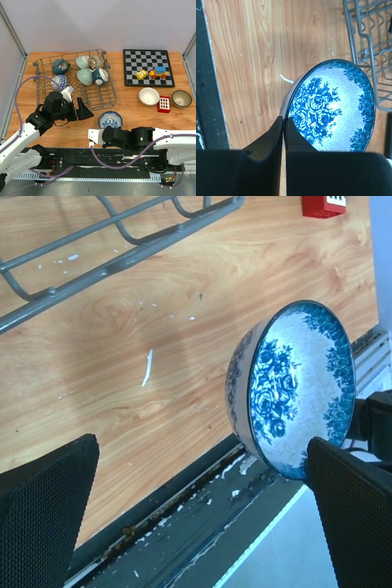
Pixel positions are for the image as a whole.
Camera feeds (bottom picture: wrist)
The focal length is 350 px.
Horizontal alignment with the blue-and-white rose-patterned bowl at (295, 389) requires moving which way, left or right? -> right
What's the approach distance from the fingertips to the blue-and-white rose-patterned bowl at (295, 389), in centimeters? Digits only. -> 10.0
